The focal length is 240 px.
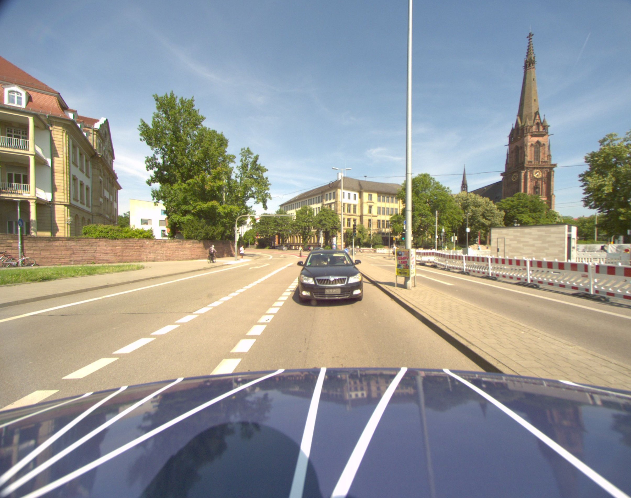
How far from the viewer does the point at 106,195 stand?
43788mm

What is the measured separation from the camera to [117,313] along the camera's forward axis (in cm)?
653

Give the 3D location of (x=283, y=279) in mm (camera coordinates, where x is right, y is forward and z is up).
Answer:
(-1671, 12566, -1579)

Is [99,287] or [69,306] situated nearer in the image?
[69,306]

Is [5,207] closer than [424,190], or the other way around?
[5,207]

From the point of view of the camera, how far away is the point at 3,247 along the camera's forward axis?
16993 millimetres

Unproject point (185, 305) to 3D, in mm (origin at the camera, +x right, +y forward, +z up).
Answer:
(-3871, 7299, -1693)

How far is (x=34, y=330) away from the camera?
5428 mm

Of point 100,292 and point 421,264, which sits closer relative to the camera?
point 100,292

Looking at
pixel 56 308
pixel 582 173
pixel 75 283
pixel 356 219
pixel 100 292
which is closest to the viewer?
pixel 56 308

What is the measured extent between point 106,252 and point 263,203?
17.3 metres

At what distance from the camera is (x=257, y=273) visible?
1511 centimetres

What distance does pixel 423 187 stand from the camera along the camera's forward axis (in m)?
59.4

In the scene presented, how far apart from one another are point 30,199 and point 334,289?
34.0 metres

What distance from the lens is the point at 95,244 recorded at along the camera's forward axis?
797 inches

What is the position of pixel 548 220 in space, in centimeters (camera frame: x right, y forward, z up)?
(7113, 6995, 851)

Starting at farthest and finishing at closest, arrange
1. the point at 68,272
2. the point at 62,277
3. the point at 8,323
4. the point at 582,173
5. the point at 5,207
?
the point at 582,173, the point at 5,207, the point at 68,272, the point at 62,277, the point at 8,323

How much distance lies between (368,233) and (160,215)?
6420 cm

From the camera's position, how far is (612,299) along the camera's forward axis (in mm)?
6426

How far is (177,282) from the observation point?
1238 centimetres

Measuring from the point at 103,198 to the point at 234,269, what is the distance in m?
38.2

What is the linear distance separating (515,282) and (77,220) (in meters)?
44.1

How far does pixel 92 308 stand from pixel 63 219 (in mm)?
29986
